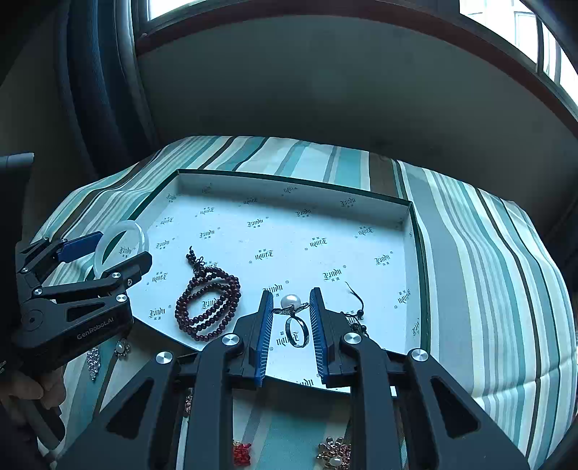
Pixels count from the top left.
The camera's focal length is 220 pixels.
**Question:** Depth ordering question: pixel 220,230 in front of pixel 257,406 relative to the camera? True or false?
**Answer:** False.

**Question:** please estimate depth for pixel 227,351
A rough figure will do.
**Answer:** Close to 3 inches.

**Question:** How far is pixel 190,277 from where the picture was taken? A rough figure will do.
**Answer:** 8 inches, roughly.

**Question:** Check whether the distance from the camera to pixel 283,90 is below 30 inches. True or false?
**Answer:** True.

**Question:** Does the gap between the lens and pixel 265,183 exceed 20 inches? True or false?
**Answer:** False.

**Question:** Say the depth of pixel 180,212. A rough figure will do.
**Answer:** Looks like 11 inches.

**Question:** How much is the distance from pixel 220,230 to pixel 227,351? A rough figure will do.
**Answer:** Close to 8 inches.

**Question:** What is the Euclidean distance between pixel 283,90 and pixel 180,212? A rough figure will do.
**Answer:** Somewhere around 20 inches.

